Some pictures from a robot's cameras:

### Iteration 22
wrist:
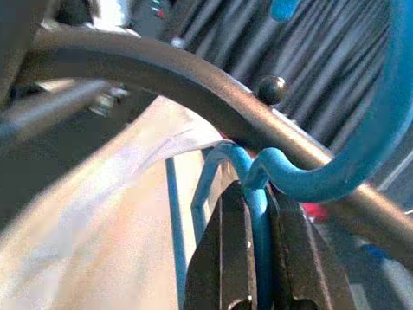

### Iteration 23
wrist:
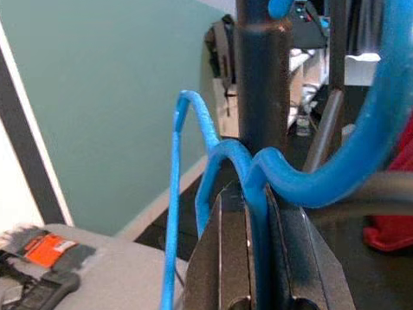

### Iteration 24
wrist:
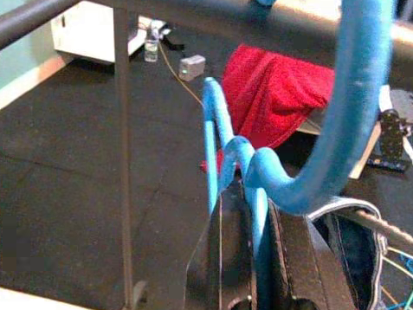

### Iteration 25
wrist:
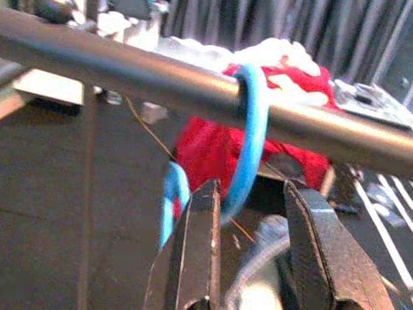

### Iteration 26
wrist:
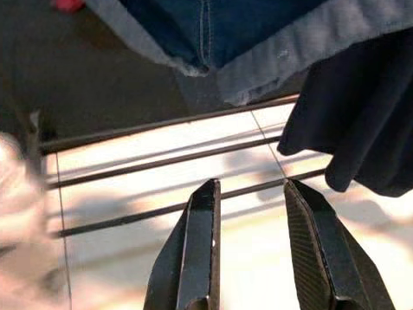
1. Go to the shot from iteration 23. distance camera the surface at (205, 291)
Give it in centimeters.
Relative to the camera, the surface at (205, 291) sits at a depth of 6.9 cm.
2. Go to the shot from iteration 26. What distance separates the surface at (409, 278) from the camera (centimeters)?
The range from the camera to the surface at (409, 278) is 77.8 cm.
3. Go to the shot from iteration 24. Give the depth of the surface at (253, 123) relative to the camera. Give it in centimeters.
The camera's distance to the surface at (253, 123) comes out to 122.3 cm.
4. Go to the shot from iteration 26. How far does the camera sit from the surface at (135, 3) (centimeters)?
The surface at (135, 3) lies at roughly 31.2 cm from the camera.
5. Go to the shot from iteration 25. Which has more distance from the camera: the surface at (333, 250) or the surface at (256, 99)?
Of the surface at (256, 99) and the surface at (333, 250), the camera is farther from the surface at (256, 99).
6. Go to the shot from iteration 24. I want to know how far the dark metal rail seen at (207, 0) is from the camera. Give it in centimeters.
The dark metal rail seen at (207, 0) sits 8.6 cm from the camera.
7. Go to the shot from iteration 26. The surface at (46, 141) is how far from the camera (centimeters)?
The surface at (46, 141) appears at a camera distance of 93.3 cm.
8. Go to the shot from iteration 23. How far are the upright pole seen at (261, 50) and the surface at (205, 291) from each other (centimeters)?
Taking depth into account, the upright pole seen at (261, 50) and the surface at (205, 291) are 6.6 cm apart.
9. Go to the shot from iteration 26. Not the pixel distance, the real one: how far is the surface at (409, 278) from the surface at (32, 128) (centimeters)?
The estimated distance from the surface at (32, 128) to the surface at (409, 278) is 93.7 cm.
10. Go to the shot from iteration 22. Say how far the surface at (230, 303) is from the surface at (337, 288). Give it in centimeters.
Straight-line distance, the surface at (230, 303) to the surface at (337, 288): 2.2 cm.
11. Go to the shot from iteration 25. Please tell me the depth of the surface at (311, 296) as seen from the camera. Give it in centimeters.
In camera coordinates, the surface at (311, 296) has a depth of 7.6 cm.
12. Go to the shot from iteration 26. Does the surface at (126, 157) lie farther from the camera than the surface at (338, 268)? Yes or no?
Yes.
